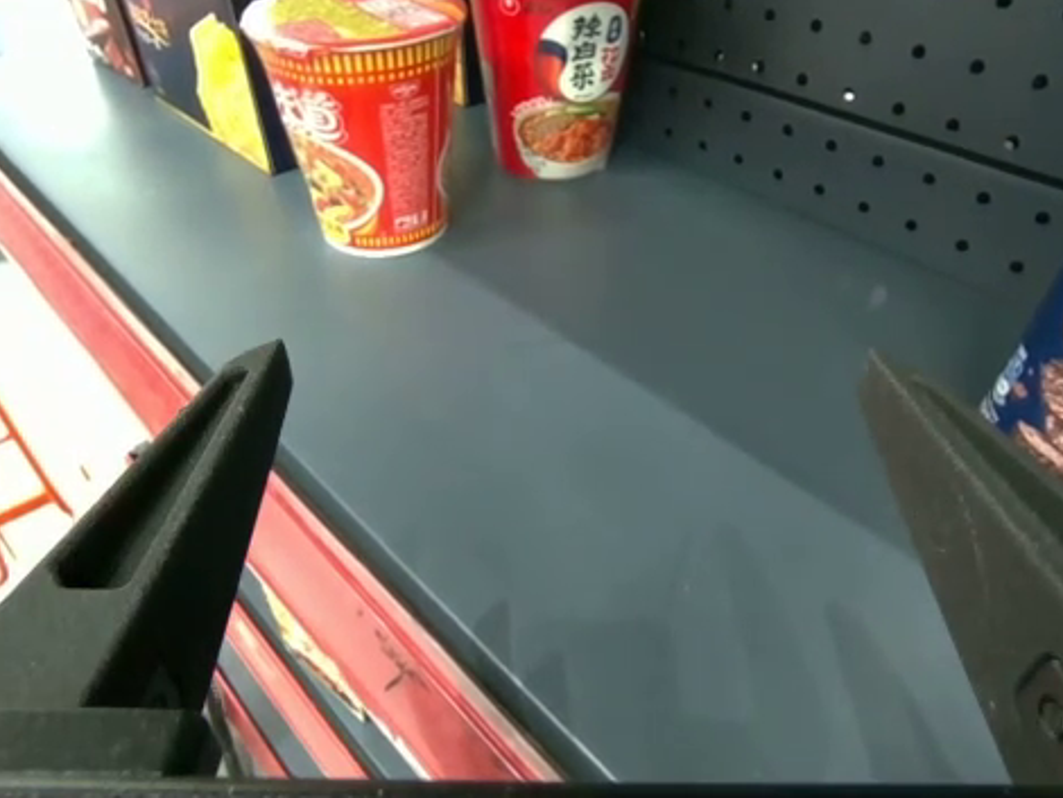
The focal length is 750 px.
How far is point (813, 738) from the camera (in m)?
0.197
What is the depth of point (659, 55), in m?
0.424
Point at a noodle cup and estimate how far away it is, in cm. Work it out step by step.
Pixel: (557, 28)
Edges: (485, 81), (625, 81)
Size in pixels = 625 - 485 = 140 px
True size ≈ 7.3 cm
Distance from the camera = focal length × true size / size in pixels = 750 × 7.3 / 140 = 39.1 cm
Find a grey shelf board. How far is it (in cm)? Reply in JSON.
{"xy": [577, 439], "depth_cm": 26.8}
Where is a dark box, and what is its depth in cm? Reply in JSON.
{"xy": [200, 62], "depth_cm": 41.8}
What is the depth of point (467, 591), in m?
0.225
